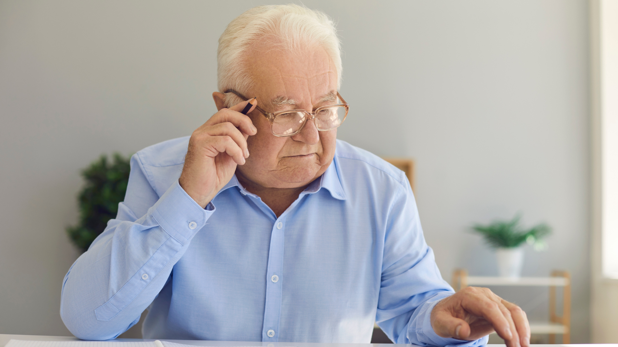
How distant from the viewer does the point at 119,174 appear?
255 cm

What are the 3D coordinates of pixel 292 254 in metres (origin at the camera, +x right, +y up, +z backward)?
(-0.04, -0.19, -1.00)

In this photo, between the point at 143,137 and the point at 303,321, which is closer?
the point at 303,321

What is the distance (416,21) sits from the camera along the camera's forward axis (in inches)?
128

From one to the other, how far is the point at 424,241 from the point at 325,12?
2.59m

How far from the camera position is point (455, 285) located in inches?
124

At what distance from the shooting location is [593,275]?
10.4 feet

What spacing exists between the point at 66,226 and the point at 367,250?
263 centimetres

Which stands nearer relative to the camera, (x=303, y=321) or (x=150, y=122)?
(x=303, y=321)

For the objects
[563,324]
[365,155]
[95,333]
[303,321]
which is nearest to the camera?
[95,333]

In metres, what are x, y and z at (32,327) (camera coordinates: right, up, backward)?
(-1.92, -1.07, -2.90)

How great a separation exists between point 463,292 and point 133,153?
9.05 feet

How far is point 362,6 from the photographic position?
10.6 feet

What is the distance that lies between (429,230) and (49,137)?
9.37ft

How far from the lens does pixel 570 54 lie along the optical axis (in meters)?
3.29

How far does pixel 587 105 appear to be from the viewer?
3270mm

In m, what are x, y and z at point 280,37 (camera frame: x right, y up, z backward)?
(-0.06, 0.31, -0.93)

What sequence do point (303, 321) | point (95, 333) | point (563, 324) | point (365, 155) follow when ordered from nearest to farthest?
point (95, 333) → point (303, 321) → point (365, 155) → point (563, 324)

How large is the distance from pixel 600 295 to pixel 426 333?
10.1 feet

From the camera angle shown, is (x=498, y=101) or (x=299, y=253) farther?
(x=498, y=101)

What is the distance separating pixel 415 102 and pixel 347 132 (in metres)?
0.59

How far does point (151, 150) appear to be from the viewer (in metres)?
1.10

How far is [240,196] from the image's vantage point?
1033mm
